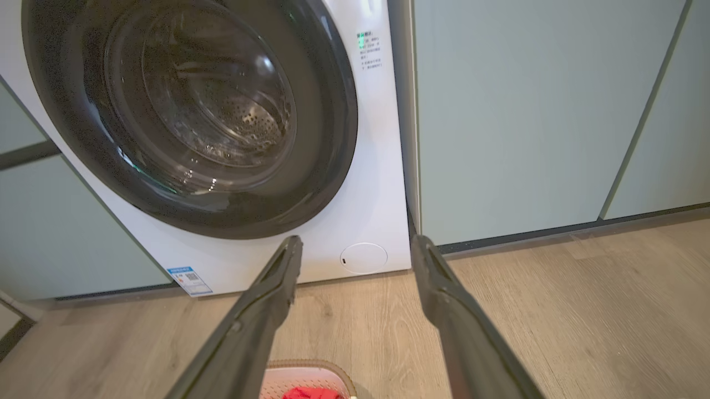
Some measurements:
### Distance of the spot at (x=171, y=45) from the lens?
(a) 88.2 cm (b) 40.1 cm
b

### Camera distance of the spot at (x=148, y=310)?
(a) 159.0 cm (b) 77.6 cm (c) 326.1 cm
b

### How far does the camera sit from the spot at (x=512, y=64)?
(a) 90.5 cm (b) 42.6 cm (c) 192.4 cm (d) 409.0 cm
b

